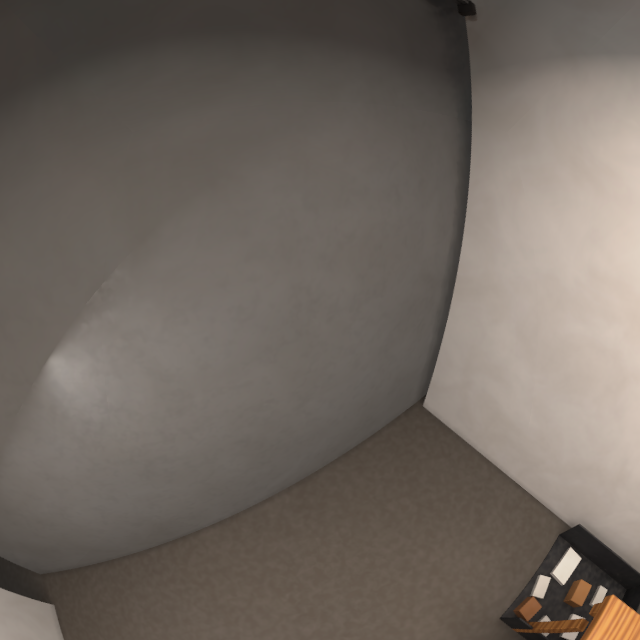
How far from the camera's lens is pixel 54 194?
35.8 centimetres

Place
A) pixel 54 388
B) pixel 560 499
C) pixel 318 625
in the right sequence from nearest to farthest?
1. pixel 54 388
2. pixel 318 625
3. pixel 560 499

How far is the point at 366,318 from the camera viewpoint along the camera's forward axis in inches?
44.59

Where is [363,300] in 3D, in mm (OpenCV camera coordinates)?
(169, -76, 1070)

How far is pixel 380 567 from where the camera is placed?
1.038m

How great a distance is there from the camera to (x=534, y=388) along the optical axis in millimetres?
1079

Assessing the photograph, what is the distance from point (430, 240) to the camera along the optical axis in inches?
45.18

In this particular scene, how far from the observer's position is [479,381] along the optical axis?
1399 millimetres

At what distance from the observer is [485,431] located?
144.9 cm

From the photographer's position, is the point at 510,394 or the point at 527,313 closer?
the point at 527,313

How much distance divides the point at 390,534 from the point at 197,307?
4.969 ft

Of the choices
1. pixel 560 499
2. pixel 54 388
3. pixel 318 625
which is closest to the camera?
pixel 54 388

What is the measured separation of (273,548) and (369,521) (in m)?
0.566

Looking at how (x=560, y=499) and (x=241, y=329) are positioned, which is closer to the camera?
(x=241, y=329)

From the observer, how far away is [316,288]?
2.984 feet

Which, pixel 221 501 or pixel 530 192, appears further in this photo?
pixel 221 501

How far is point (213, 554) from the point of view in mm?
1105

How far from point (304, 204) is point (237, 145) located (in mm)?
257

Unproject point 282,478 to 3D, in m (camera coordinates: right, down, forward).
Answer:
(-0.214, 0.905, 1.400)

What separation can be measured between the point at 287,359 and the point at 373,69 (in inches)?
40.99

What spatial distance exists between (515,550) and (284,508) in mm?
1438

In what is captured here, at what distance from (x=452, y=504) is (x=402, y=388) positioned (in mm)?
829

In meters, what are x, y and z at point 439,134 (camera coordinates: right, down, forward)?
(0.487, -0.755, 0.883)
